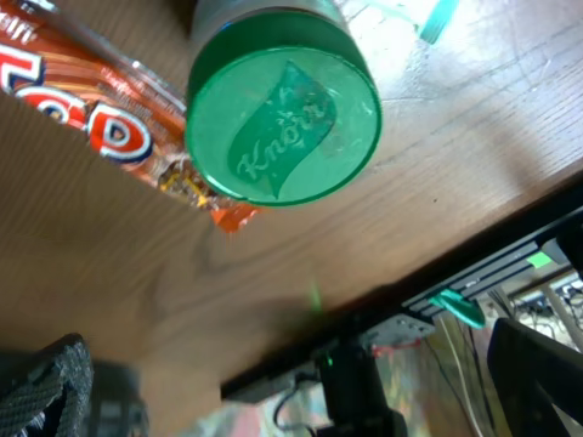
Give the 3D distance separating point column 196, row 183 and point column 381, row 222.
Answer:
15.7 cm
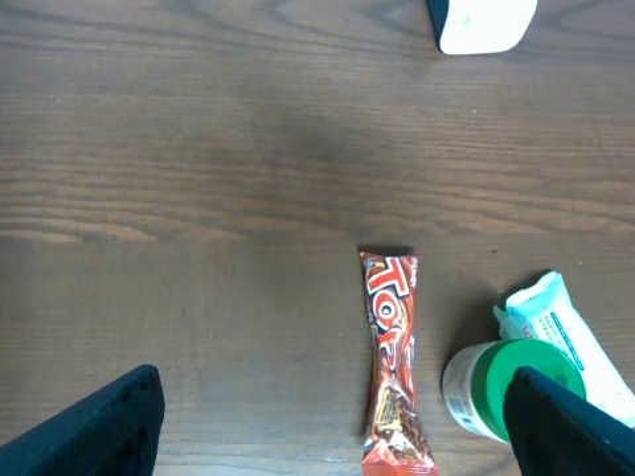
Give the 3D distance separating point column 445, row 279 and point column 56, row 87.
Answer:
38.9 cm
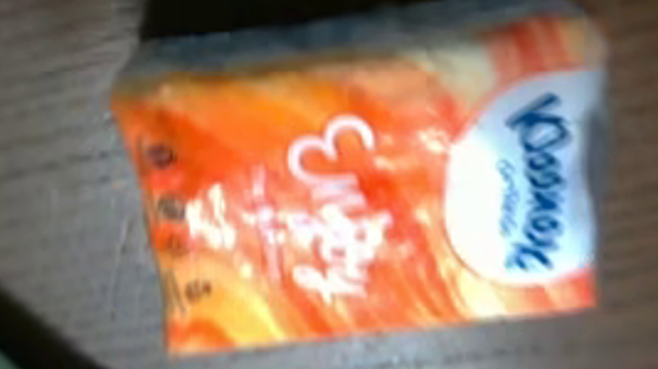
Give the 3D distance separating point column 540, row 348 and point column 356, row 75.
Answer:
8.8 cm
